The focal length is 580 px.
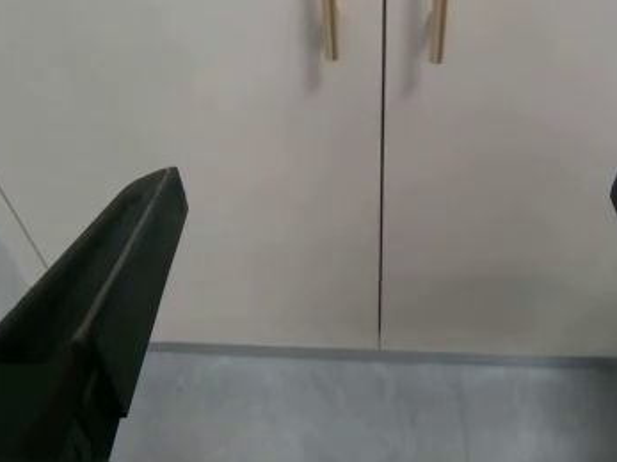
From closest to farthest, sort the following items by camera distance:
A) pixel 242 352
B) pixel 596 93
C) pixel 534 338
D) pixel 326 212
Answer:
pixel 596 93 → pixel 326 212 → pixel 534 338 → pixel 242 352

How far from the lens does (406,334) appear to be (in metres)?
0.678

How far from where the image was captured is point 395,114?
46.3cm

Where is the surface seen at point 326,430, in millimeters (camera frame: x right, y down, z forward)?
(25, 257, 761)

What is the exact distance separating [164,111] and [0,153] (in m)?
0.166

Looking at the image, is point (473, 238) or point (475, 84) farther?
point (473, 238)

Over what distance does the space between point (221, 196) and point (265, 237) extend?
0.209 feet

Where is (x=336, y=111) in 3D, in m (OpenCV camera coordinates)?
(0.024, -0.097, 0.466)

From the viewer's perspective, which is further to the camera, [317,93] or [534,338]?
[534,338]

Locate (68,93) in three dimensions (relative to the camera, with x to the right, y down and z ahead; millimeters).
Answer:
(-192, -112, 483)

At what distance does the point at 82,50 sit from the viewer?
0.453 m

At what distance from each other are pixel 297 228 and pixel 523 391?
1.380ft

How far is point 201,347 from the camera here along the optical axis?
84.0 centimetres

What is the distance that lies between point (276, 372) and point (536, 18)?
580 millimetres

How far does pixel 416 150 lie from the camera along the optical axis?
0.486 metres

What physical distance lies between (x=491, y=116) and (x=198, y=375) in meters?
0.554

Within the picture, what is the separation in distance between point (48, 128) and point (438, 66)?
33.0 centimetres

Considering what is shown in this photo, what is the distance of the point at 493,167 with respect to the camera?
0.492 meters

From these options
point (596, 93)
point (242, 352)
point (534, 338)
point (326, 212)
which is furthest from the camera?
point (242, 352)

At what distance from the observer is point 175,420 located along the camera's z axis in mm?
790

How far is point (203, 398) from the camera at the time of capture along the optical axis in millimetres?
803

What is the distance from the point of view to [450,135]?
1.552 feet

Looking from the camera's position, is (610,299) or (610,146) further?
(610,299)
